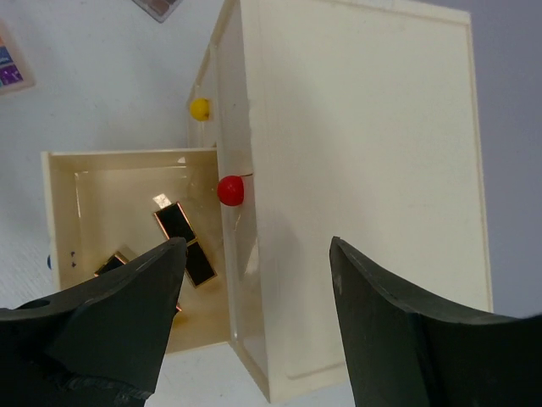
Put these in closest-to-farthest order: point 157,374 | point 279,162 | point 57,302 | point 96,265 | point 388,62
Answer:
point 57,302, point 157,374, point 279,162, point 388,62, point 96,265

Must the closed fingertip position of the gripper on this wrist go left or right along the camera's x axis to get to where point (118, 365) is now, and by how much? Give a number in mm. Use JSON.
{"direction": "left", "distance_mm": 33}

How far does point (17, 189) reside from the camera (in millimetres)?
332

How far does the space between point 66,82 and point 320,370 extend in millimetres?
372

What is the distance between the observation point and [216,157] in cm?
27.6

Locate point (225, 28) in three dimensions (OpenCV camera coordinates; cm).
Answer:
(-2.8, -11.0, 20.2)

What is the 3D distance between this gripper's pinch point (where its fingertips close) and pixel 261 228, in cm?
2.5

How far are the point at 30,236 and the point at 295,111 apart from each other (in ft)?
1.025

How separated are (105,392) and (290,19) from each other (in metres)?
0.186

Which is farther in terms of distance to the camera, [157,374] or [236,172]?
[236,172]

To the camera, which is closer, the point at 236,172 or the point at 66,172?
the point at 236,172

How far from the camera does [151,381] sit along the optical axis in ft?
0.354

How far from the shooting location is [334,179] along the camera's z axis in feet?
0.618

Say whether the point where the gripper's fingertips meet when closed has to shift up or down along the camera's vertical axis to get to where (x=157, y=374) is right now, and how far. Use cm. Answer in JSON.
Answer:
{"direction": "down", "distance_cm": 4.1}

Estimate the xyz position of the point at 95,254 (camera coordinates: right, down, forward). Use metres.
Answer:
(-0.149, 0.039, 0.279)

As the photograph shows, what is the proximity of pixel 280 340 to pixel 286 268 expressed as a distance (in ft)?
0.124

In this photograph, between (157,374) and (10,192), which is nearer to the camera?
(157,374)

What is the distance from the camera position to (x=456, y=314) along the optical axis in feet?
0.221

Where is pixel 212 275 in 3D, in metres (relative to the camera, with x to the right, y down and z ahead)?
(-0.054, 0.062, 0.306)

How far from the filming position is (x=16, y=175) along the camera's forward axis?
33.2 cm

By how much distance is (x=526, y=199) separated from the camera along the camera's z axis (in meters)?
0.503

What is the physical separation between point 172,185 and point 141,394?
224 mm

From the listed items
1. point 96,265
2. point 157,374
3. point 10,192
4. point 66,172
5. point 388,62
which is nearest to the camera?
point 157,374

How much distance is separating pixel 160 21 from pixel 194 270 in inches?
11.53

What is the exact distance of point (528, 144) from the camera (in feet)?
1.687

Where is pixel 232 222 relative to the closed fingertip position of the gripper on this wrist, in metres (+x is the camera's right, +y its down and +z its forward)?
(-0.021, -0.007, 0.088)

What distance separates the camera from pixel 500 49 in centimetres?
51.8
